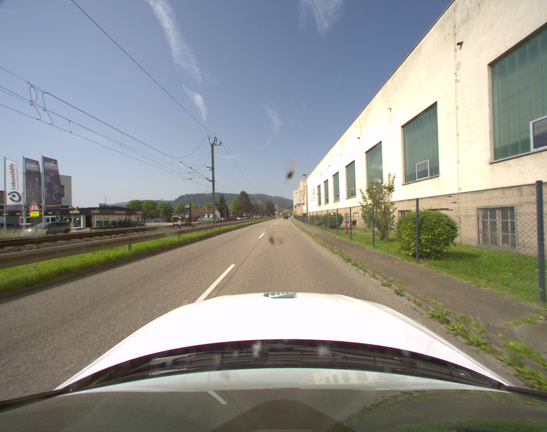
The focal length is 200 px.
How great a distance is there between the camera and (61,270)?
5.08 meters

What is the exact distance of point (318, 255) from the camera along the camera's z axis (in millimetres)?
7910

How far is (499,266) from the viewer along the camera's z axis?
5.19 metres

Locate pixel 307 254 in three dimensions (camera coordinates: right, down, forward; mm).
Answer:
(1202, 1554, 8098)

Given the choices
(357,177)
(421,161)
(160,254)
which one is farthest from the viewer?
(357,177)

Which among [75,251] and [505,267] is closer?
[505,267]

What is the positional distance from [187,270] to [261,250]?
3884mm

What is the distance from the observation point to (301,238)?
1394 cm

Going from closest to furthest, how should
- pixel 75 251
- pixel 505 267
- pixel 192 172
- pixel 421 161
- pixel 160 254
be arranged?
1. pixel 505 267
2. pixel 75 251
3. pixel 160 254
4. pixel 421 161
5. pixel 192 172

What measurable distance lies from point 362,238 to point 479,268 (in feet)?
20.1

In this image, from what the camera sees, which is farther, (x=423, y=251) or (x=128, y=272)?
(x=423, y=251)

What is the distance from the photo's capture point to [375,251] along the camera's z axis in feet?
25.6

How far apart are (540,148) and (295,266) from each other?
9.03 m

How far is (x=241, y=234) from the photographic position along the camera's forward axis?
17134mm

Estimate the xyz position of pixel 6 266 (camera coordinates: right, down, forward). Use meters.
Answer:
(-5.70, 1.08, 4.31)

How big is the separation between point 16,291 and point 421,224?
31.6 feet

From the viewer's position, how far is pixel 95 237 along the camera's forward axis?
1203 centimetres

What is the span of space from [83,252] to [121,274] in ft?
5.62

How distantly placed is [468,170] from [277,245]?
937 cm

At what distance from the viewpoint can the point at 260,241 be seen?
12358 mm

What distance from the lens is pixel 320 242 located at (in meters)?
11.2

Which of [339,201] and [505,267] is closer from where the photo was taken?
[505,267]

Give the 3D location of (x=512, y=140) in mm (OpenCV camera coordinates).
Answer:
(8948, -2788, 7785)
